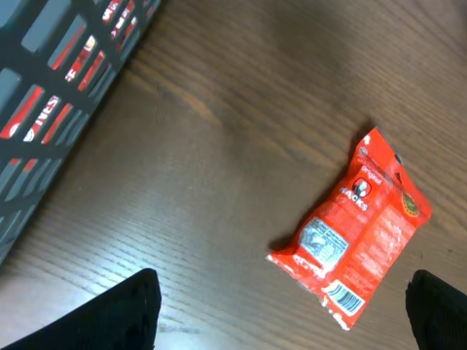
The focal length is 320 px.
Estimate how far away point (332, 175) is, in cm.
32.6
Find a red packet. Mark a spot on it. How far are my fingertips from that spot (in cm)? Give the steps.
Where the fingertips would meet: pixel (278, 287), depth ≈ 9.5 cm
Red packet: pixel (351, 228), depth ≈ 29.4 cm
Ahead = object depth - fingertip depth = 29.4 - 9.5 = 19.9 cm
Right of the fingertips ≈ 6.6 cm
Down from the fingertips ≈ 1.6 cm
Straight-line distance = sqrt(ahead^2 + right^2 + down^2) = sqrt(19.9^2 + 6.6^2 + 1.6^2) = 21.0 cm
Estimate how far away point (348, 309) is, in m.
0.303
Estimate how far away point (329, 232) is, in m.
0.290
